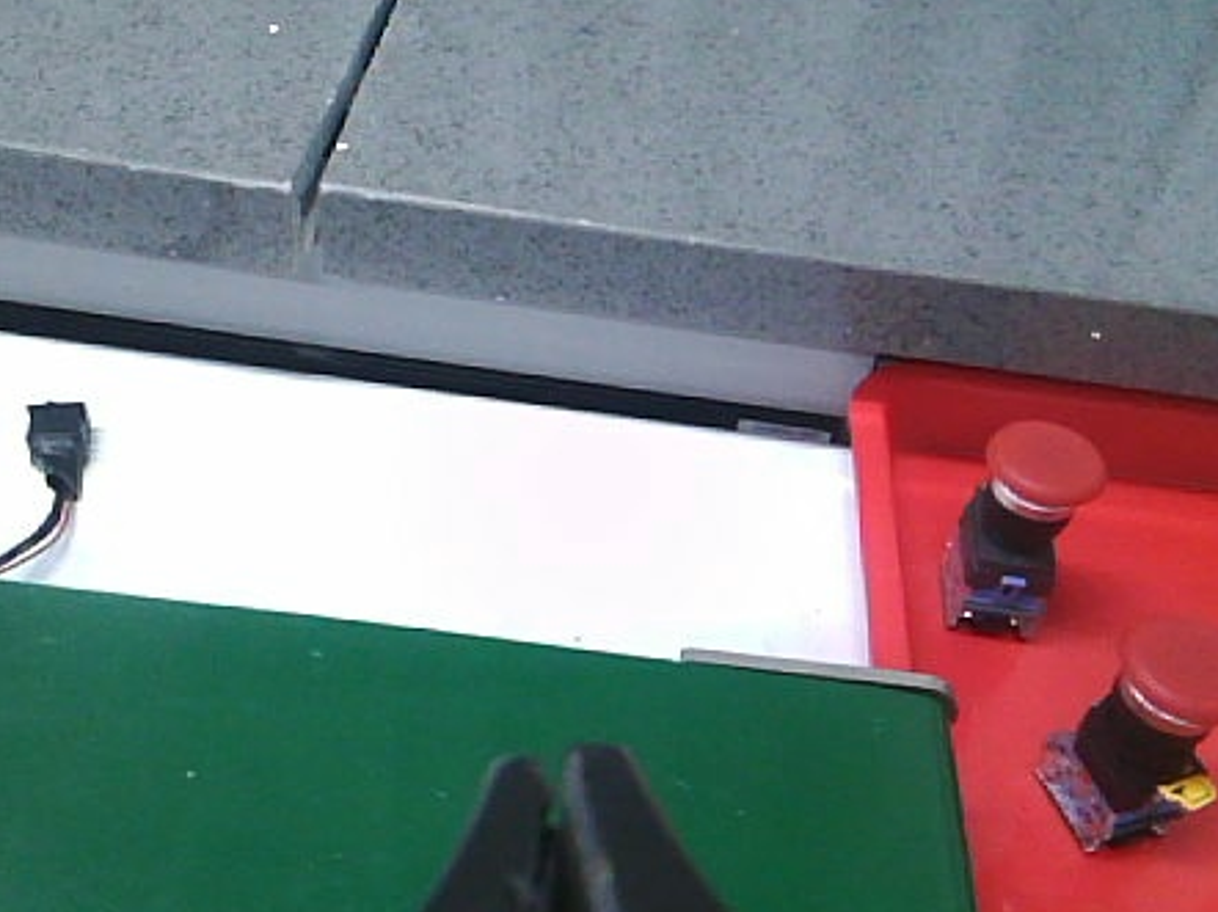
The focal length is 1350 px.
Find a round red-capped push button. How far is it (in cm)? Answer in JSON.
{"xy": [1183, 670], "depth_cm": 38.4}
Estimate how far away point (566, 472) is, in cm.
53.0
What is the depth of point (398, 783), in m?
0.348
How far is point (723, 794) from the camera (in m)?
0.355
